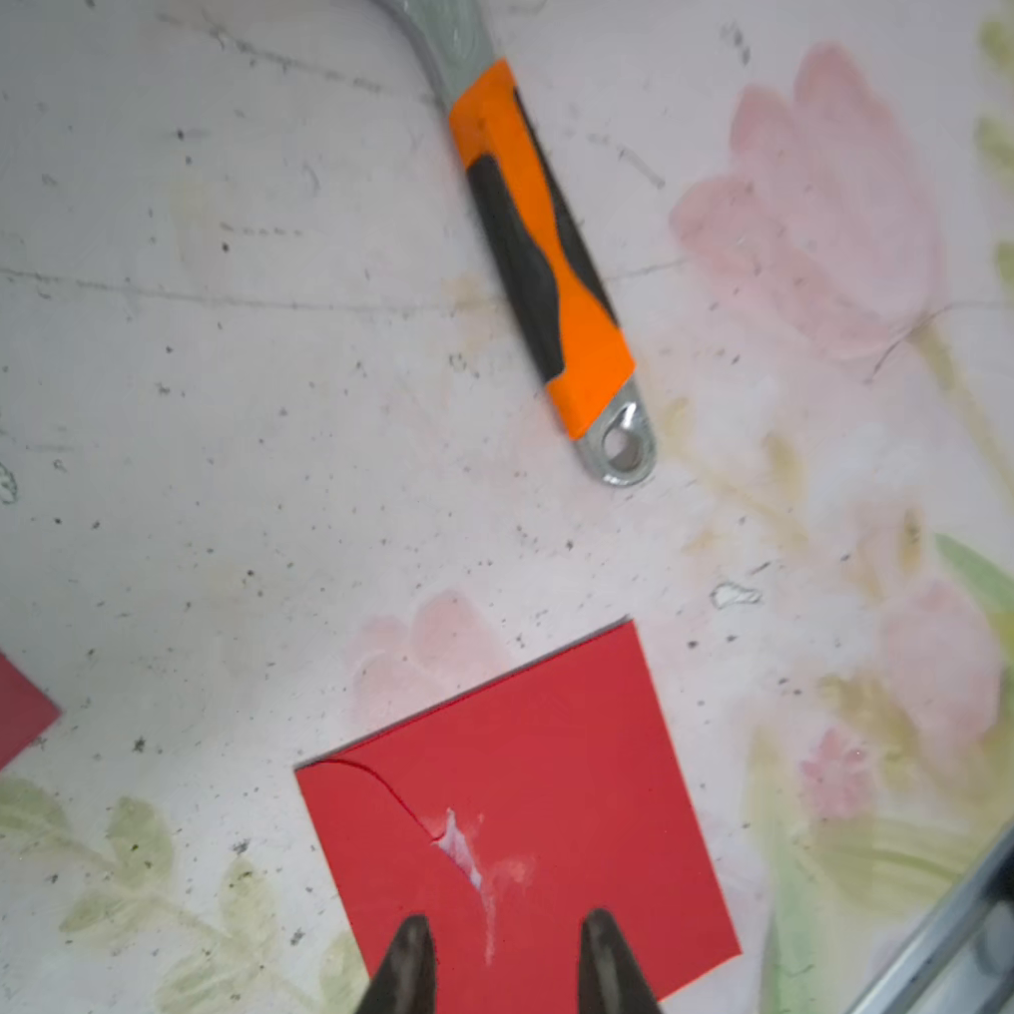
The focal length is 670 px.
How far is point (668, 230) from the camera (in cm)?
22.2
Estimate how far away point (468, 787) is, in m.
0.200
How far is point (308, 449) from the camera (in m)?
0.191
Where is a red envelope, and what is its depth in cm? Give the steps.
Pixel: (558, 777)
Endpoints: (359, 949), (696, 822)
Span in the image = √((696 - 359)² + (949 - 822)²) = 360 px
Real span ≈ 10.9 cm
Distance from the camera = focal length × real span / span in the image = 670 × 10.9 / 360 = 20.3 cm
